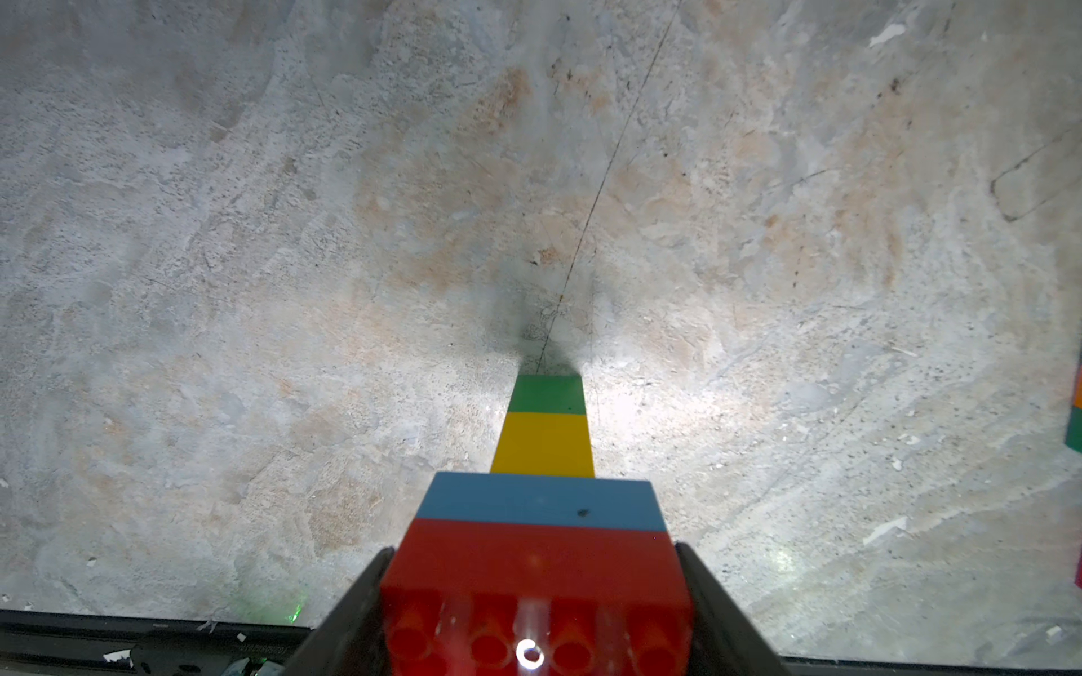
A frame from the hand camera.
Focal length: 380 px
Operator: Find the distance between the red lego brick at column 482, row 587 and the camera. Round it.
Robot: 8 cm
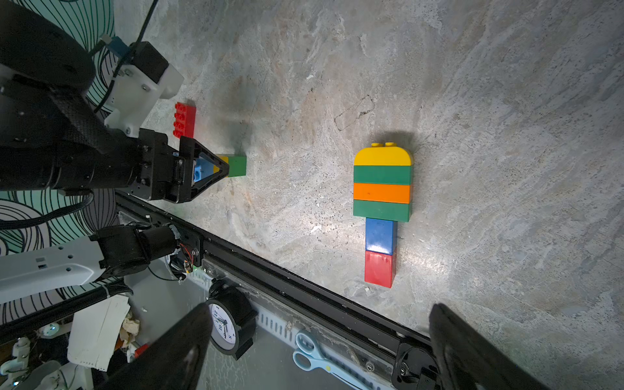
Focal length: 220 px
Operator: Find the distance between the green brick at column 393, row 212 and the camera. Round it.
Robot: 25 cm
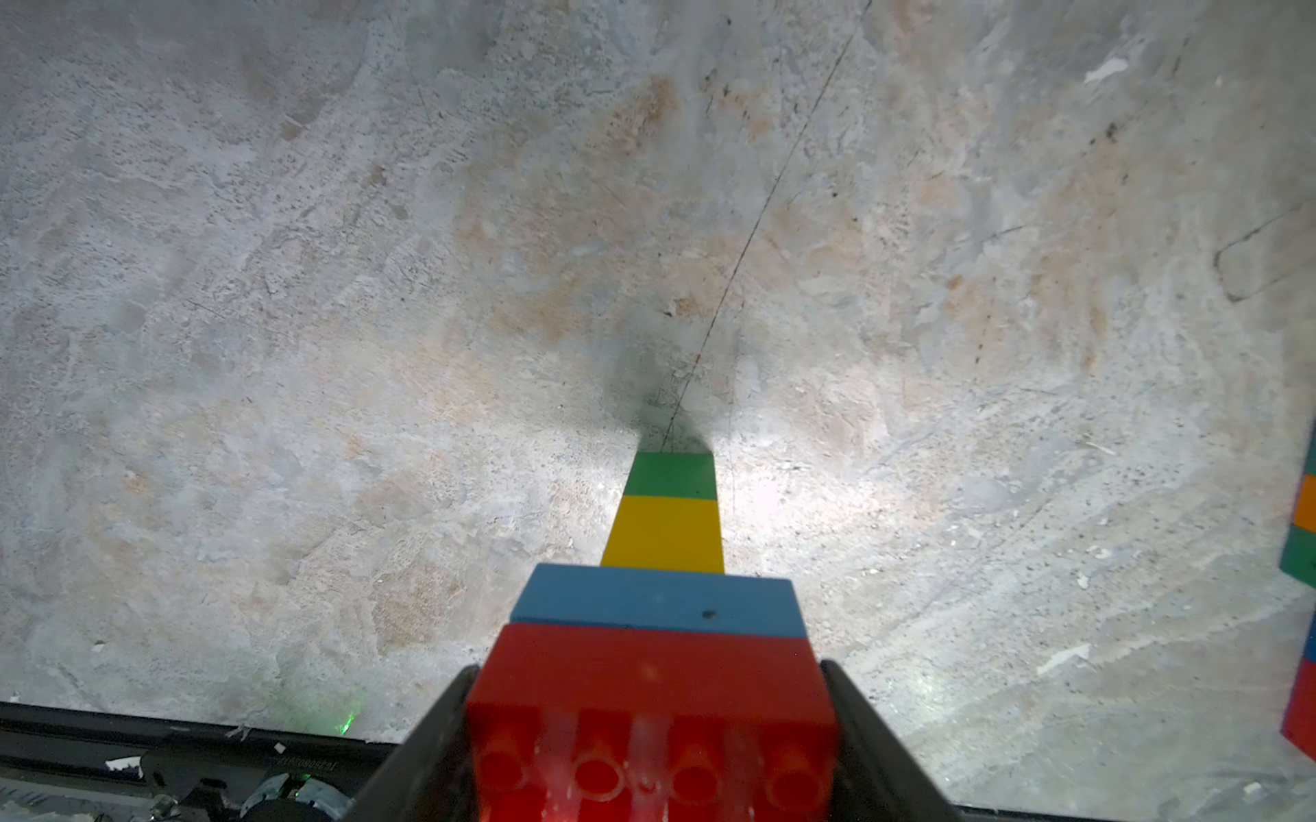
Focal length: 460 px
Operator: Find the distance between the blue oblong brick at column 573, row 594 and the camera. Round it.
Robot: 10 cm
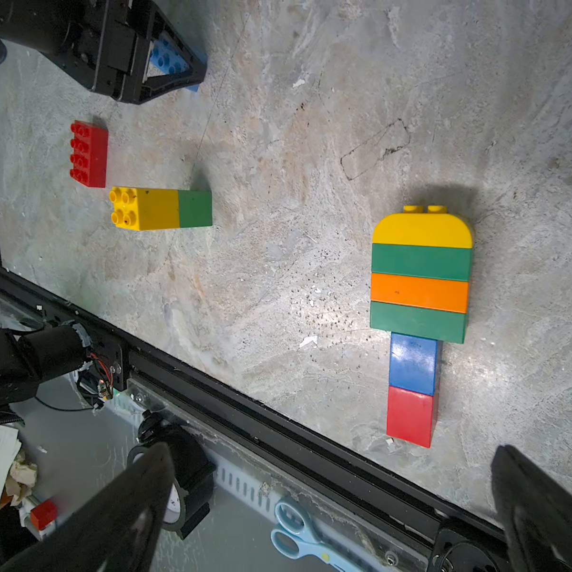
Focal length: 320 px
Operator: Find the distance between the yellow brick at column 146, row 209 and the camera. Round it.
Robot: 27 cm
